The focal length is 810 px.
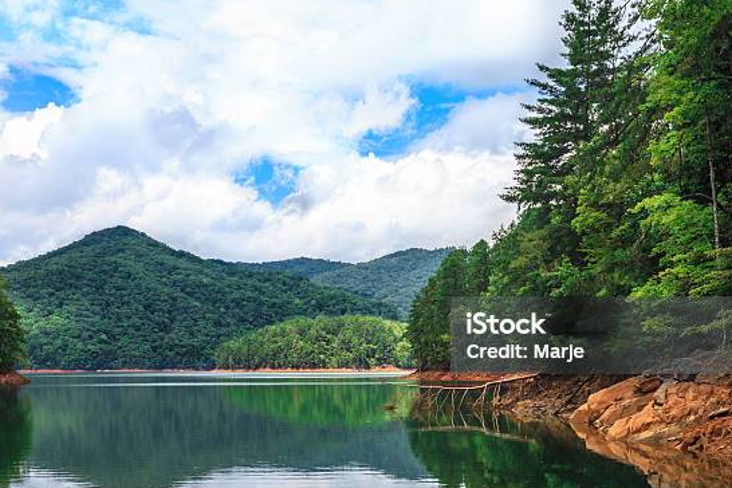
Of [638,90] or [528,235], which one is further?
[528,235]

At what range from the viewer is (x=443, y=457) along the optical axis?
36.8m

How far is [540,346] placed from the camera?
202ft

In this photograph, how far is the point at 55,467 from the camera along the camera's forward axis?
35152mm

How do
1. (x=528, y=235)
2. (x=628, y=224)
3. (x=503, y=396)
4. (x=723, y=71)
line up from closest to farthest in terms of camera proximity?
(x=723, y=71)
(x=628, y=224)
(x=528, y=235)
(x=503, y=396)

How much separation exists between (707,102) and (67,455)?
110 ft

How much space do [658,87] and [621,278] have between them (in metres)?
12.5

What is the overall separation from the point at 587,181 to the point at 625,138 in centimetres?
974

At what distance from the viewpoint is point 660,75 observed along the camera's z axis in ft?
110

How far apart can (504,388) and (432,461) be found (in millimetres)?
40636

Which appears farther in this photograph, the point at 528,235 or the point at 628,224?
the point at 528,235

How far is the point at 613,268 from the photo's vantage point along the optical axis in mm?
45784

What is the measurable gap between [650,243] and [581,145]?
1646cm

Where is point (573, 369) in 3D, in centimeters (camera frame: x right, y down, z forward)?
(1421, 860, 5513)

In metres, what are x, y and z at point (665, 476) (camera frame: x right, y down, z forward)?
(10.51, 8.16, 28.16)

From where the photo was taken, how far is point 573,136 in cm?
5915

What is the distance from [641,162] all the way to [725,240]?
5.39m

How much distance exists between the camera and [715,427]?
108 ft

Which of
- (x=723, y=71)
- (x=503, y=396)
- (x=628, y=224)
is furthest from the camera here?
(x=503, y=396)

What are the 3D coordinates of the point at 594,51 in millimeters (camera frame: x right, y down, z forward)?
(16316, -13729, 57349)

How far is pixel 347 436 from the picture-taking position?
4780 centimetres

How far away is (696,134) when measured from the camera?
110 feet

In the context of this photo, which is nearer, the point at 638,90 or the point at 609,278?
the point at 638,90
